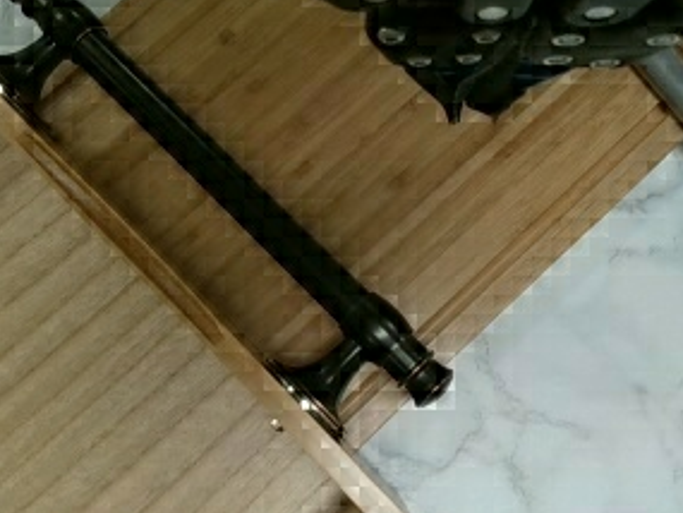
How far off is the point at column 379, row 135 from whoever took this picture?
About 0.437 meters.
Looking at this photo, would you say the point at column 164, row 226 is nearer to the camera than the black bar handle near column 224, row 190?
No.
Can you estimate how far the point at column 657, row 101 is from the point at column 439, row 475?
About 0.251 meters.
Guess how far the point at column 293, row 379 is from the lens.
About 0.336 meters.
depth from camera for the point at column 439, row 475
About 0.424 meters.
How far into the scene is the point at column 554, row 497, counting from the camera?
About 0.420 meters.
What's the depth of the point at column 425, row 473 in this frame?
About 0.424 meters.
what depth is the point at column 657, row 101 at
About 0.437 meters.
